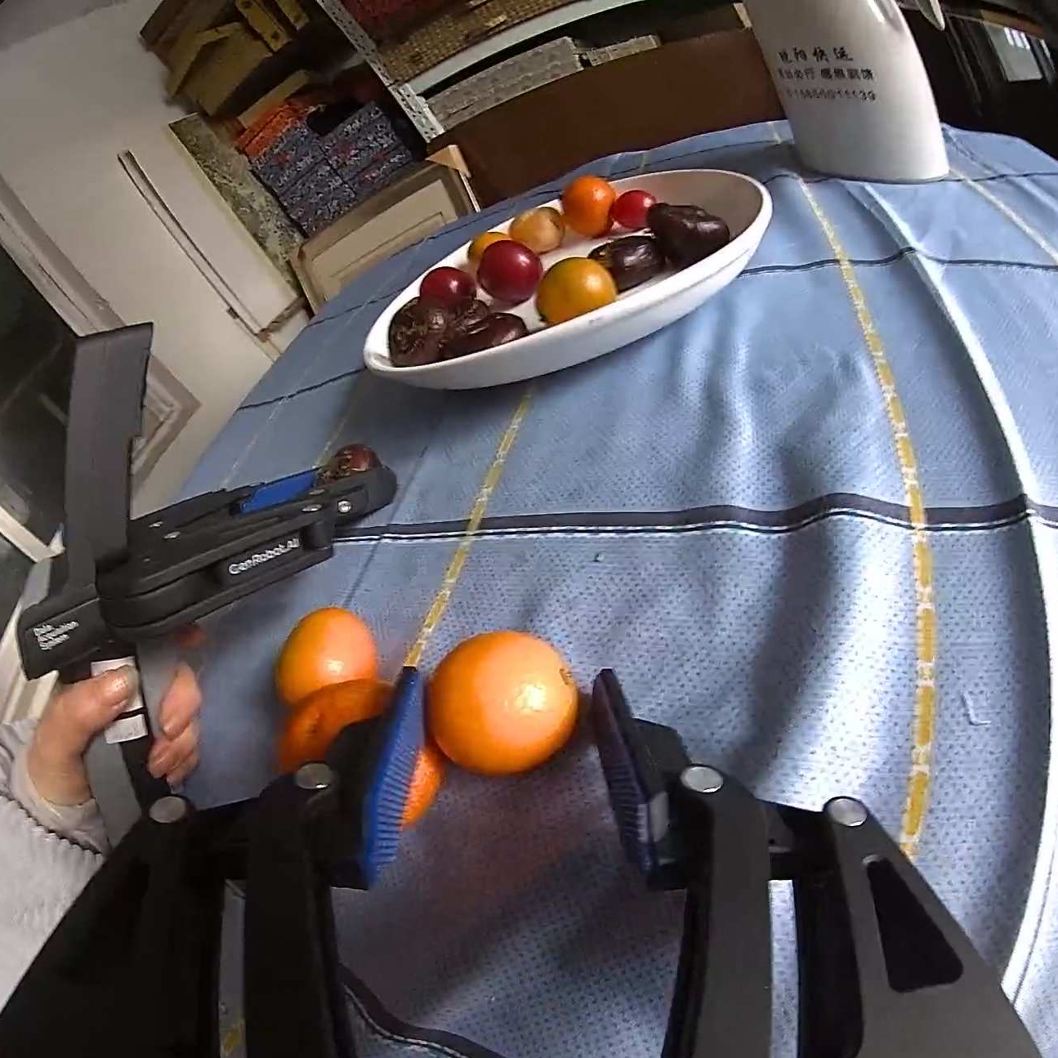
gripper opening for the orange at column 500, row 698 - 4 cm
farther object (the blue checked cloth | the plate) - the plate
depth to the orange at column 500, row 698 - 11 cm
